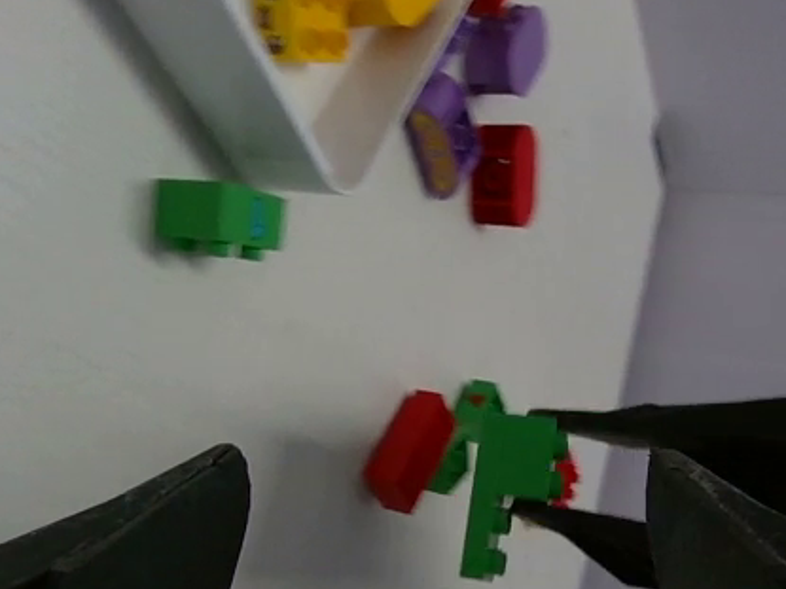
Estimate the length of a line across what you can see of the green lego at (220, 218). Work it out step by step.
True size ≈ 4.3 cm
Edges: (156, 213), (285, 225)
Size in the image = sqrt((285 - 156)^2 + (225 - 213)^2) = 130 px
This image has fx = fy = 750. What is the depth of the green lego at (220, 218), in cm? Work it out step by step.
Depth = focal length * true size / size in the image = 750 * 4.3 / 130 = 24.8 cm
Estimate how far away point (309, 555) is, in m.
0.37
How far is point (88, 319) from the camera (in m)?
0.24
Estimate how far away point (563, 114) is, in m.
0.60
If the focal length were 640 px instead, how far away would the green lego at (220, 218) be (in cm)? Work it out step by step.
Depth = focal length * true size / size in the image = 640 * 4.3 / 130 = 21.2 cm
